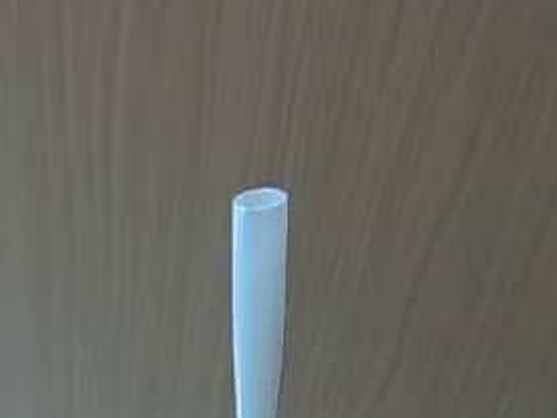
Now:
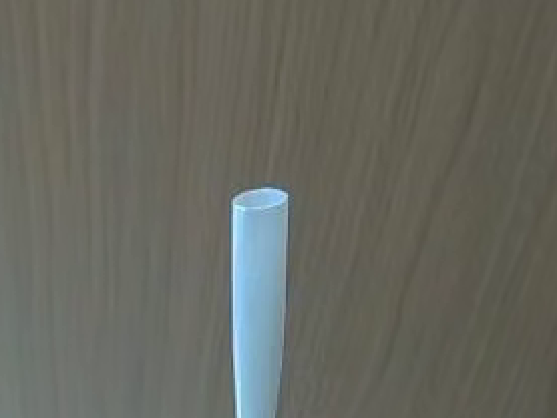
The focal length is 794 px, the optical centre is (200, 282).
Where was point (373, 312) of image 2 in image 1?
[380, 327]
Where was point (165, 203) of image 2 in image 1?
[182, 222]
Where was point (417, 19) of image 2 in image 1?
[427, 51]
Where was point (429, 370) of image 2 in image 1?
[433, 383]
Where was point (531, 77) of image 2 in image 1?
[535, 107]
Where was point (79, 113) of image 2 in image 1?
[100, 135]
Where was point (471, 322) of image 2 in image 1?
[475, 337]
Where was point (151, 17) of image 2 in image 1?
[173, 46]
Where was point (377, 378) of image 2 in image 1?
[383, 390]
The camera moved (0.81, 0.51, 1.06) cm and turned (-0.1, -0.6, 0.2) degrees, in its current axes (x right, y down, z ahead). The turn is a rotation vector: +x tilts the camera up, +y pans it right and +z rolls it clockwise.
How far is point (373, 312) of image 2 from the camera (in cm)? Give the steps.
In image 1: (380, 327)
Lens distortion: small
With the camera's turn undone = (380, 327) rotated by (0.1, 0.6, -0.2) degrees = (389, 325)
Parallax in x = 389 - 373 = 16 px
Pixels from centre = 389 - 200 = 189 px
Depth = (focal length × move right - pixels from centre × move ahead) / parallax = (794 × 0.81 - 189 × 1.06) / 16 = (643.14 - 200.34) / 16 = 442.8 / 16 = 27.7 cm
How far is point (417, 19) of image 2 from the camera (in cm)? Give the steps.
In image 1: (427, 51)
Lens distortion: small
With the camera's turn undone = (427, 51) rotated by (0.1, 0.6, -0.2) degrees = (435, 48)
Parallax in y = 48 - 19 = 29 px
Pixels from centre = 48 - 282 = -234 px
Depth = (focal length × move down - pixels from centre × move ahead) / parallax = (794 × 0.51 - (-234) × 1.06) / 29 = (404.94 - (-248.04)) / 29 = 652.98 / 29 = 22.5 cm
